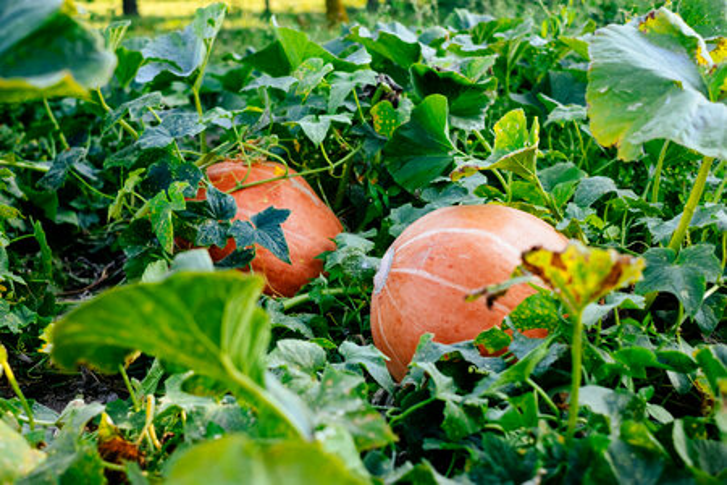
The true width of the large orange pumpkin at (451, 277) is 1.1ft.
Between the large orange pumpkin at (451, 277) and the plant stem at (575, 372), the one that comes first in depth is the plant stem.
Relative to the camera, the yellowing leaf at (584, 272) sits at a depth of 4.0ft.
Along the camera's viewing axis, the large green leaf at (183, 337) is 3.7ft out.
